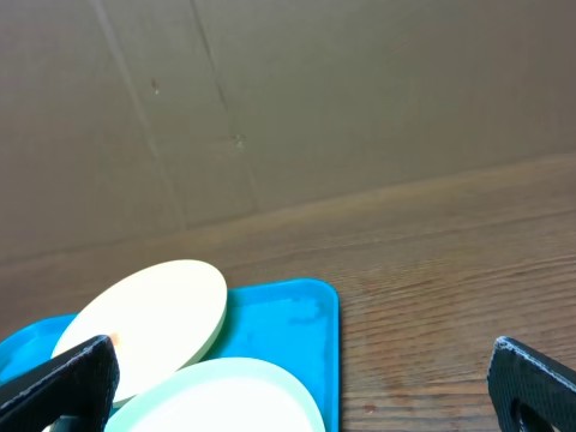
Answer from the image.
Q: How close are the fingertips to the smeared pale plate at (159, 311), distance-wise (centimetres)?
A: It's 39.1 centimetres.
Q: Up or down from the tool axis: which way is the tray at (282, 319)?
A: In the tool frame, pointing straight at the tray at (282, 319) requires the gripper to move down.
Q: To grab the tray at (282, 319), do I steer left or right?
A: Left, I think.
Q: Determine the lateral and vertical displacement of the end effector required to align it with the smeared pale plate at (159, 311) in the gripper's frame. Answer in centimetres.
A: Shift 16.4 centimetres to the left and 21.3 centimetres down.
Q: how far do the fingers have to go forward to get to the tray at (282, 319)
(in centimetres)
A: Approximately 23.9 centimetres.
